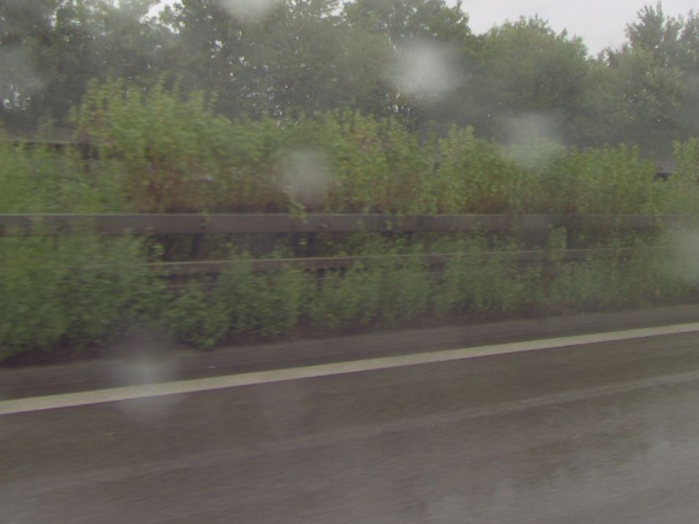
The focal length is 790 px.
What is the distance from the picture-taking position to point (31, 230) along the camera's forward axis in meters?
6.30

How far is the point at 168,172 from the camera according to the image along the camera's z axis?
7941 mm

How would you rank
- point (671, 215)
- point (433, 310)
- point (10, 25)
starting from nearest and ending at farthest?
point (433, 310) → point (671, 215) → point (10, 25)

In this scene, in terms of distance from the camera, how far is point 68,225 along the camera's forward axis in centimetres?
634

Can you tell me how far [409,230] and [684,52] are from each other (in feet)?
148

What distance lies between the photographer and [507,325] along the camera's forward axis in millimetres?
8898

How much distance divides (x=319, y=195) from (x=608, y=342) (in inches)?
163

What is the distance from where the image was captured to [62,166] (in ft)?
26.7

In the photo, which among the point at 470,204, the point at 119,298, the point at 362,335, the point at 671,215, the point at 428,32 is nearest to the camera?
the point at 119,298

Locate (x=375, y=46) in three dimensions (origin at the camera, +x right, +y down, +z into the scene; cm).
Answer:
(108, -895, 3374)

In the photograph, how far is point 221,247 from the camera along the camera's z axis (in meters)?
7.45

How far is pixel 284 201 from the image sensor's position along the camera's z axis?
7955mm

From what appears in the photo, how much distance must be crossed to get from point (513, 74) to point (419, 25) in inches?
213

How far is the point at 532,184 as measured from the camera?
10007 millimetres

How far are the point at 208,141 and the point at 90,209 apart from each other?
1386mm

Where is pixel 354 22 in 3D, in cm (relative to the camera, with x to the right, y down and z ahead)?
(20, -978, 3311)

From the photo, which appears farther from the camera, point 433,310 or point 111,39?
point 111,39

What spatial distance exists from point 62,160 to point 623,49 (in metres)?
43.2

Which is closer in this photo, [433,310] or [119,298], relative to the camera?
[119,298]

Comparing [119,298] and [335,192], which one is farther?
[335,192]

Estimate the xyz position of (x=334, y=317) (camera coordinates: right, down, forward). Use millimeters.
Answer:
(-161, 508, 7730)

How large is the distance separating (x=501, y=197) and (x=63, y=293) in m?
5.79

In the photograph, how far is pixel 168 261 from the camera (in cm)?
693
